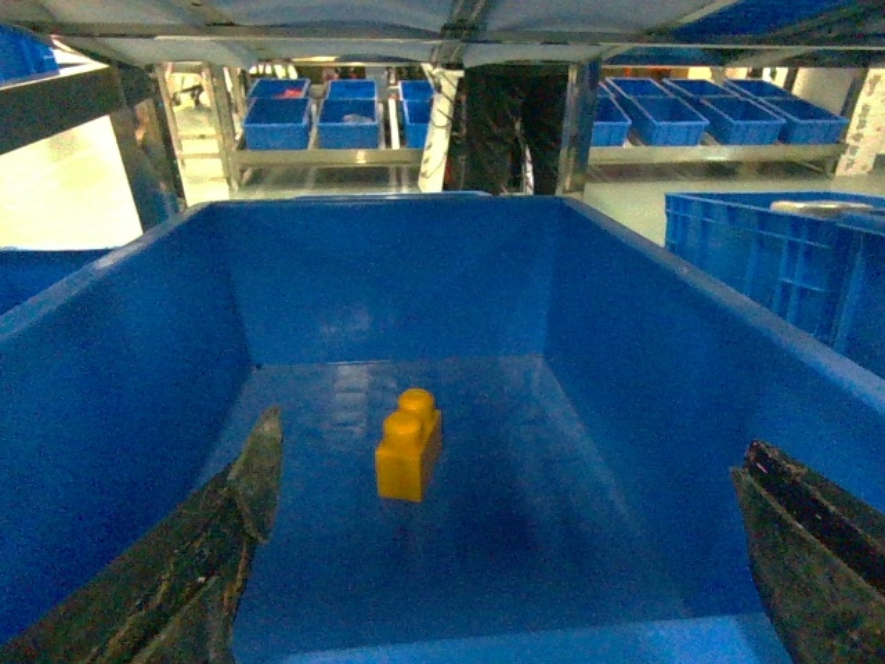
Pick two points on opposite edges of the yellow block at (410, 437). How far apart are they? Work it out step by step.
Actual size ≈ 8.0 cm
Edges: (393, 499), (424, 389)
Size in the image = √((424 − 393)² + (499 − 389)²) = 114 px
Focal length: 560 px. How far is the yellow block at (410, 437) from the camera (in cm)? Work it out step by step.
Distance from the camera = focal length × actual size ÷ size in the image = 560 × 8.0 ÷ 114 = 39.3 cm
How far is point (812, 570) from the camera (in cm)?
8.2
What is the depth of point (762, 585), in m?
0.094
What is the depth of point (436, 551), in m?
0.356
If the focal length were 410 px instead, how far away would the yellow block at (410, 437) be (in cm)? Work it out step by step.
Distance from the camera = focal length × actual size ÷ size in the image = 410 × 8.0 ÷ 114 = 28.8 cm
